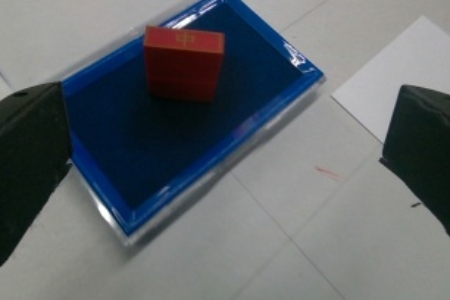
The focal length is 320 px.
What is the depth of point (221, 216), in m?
0.157
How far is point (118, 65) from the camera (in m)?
0.172
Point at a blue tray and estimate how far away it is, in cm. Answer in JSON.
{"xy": [150, 141], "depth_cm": 15.5}
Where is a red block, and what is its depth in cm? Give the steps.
Location: (183, 50)
Endpoints: (145, 61), (220, 67)
Size in pixels = √((220 - 145)² + (67 - 61)²) = 75 px
Actual size ≈ 3.4 cm
Depth = focal length · actual size / size in pixels = 320 · 3.4 / 75 = 14.5 cm
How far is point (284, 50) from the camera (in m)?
0.184
